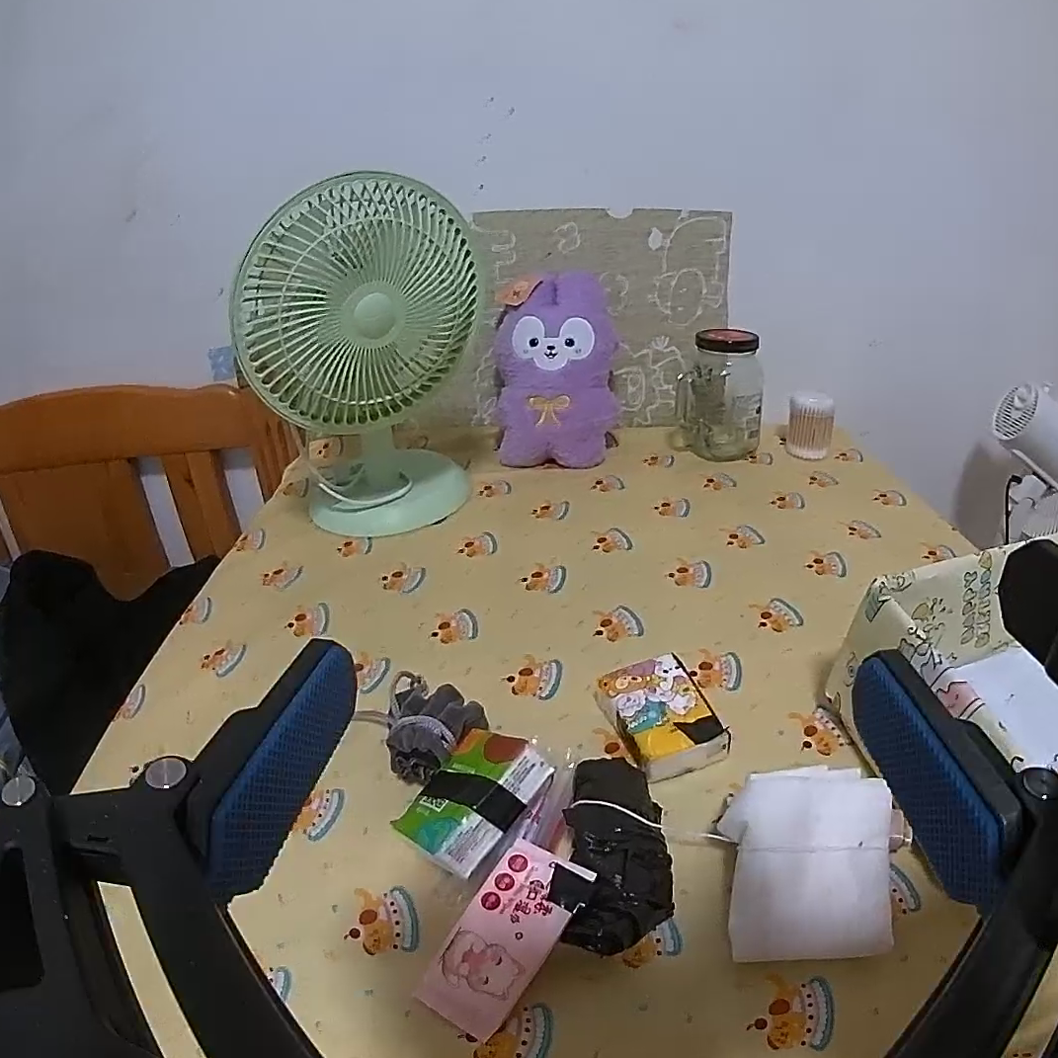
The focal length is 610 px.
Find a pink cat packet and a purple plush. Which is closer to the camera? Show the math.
Pink cat packet: at (487, 960), depth ≈ 18.7 cm
Purple plush: at (558, 403), depth ≈ 65.2 cm
Depths: 18.7 < 65.2
Closer to the camera: pink cat packet
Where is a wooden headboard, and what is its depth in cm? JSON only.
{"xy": [87, 470], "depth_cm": 68.1}
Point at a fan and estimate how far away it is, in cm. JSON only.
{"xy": [356, 291], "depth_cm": 41.6}
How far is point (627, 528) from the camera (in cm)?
55.3
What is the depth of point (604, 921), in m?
0.20
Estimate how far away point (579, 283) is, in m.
0.68
